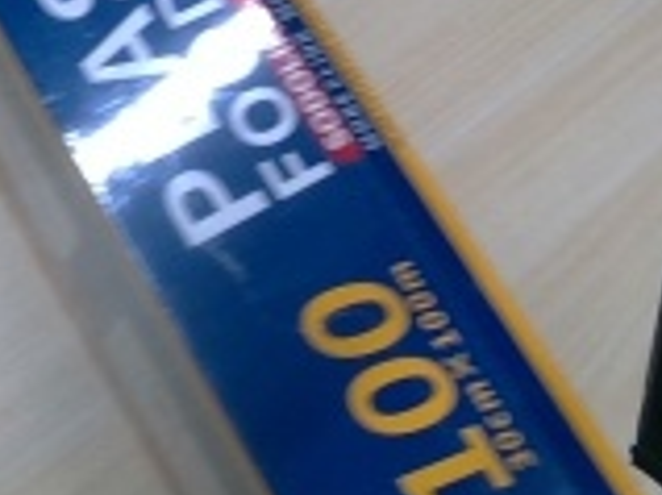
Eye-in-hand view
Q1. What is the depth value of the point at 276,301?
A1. 13.2cm or so.

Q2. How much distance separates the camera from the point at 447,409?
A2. I'd say 13.6cm.

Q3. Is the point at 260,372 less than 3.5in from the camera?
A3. nope

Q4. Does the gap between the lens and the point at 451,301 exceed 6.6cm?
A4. yep

